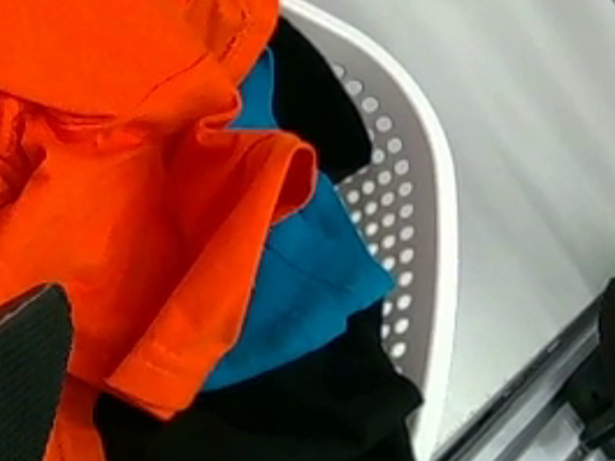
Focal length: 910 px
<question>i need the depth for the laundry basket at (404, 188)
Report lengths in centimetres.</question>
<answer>~42.7 centimetres.</answer>
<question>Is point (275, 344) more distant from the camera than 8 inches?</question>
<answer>Yes.</answer>
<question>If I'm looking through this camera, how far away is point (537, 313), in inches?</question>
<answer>~21.2 inches.</answer>
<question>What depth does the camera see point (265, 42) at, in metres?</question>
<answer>~0.396 metres.</answer>
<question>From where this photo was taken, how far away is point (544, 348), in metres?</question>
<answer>~0.531 metres.</answer>
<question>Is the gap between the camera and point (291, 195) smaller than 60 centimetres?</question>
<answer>Yes.</answer>
